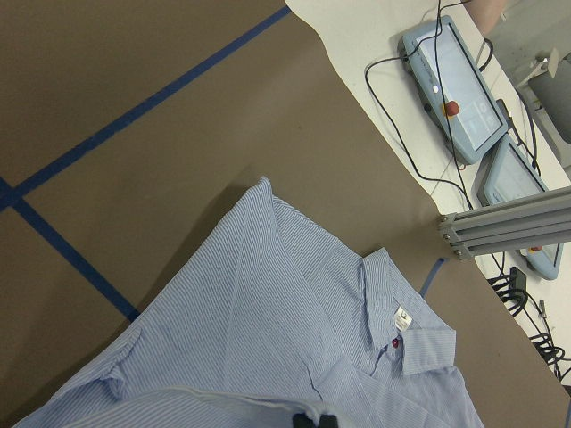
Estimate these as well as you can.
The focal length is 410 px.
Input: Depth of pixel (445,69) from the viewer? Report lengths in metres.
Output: Approximately 0.880 metres.
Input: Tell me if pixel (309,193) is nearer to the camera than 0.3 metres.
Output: No.
